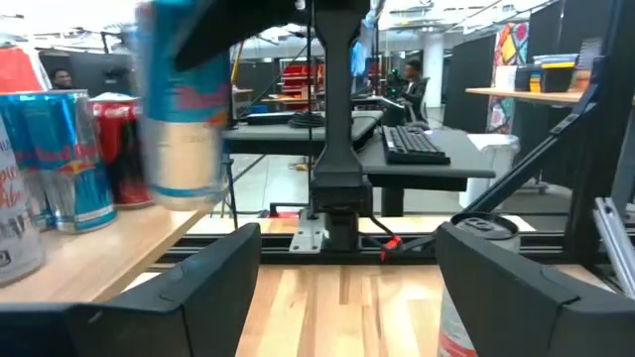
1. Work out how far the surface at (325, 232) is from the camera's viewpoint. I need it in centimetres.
52.7
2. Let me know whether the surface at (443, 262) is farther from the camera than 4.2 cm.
Yep
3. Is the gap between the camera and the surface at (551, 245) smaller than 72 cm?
Yep
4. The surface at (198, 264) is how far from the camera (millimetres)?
73
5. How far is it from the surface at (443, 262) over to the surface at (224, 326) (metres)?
0.067
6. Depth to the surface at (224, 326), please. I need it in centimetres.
7.5
